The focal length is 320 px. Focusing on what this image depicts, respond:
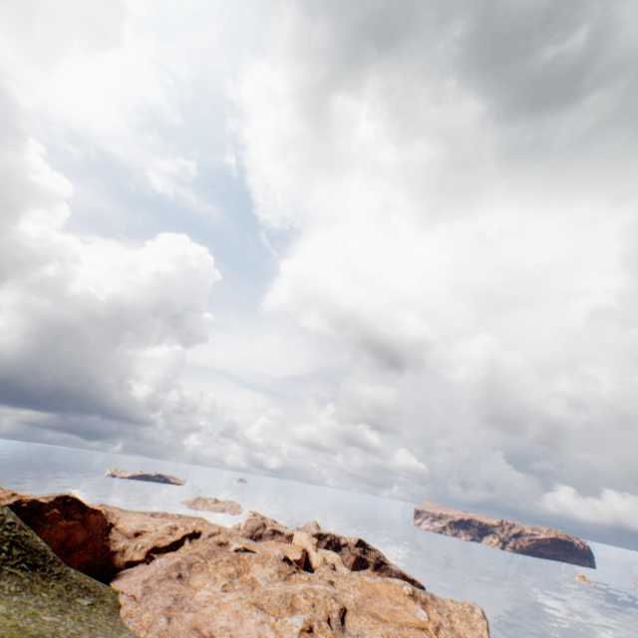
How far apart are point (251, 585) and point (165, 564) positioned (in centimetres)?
1223

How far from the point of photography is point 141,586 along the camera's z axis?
115 ft

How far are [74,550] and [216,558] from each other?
759 inches

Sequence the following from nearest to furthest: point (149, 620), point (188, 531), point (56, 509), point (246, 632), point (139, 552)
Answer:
point (149, 620), point (246, 632), point (56, 509), point (139, 552), point (188, 531)

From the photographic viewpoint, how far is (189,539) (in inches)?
2469

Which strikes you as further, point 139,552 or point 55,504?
point 139,552

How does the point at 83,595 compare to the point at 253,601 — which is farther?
the point at 253,601

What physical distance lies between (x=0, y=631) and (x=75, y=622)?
7960 millimetres

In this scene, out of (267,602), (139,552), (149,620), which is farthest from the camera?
(139,552)

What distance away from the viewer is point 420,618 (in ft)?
139

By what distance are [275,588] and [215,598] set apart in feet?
37.7

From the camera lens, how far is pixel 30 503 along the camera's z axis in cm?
3809

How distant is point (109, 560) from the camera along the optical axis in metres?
46.1

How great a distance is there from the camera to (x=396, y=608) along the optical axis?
144ft

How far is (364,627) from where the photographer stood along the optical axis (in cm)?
3566

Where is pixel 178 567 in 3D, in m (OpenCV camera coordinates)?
(-18.92, 33.60, 43.09)

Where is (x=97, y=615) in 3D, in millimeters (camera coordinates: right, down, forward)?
(-18730, 25043, 26938)

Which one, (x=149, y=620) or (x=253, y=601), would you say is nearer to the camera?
(x=149, y=620)

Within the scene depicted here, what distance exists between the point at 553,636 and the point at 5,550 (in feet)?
355

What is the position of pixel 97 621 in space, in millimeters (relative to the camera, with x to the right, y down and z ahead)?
(-17893, 24407, 25734)

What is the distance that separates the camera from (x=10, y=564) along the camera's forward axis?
2578 cm

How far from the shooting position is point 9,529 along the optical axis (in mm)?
28750

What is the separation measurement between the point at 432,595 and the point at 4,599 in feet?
225
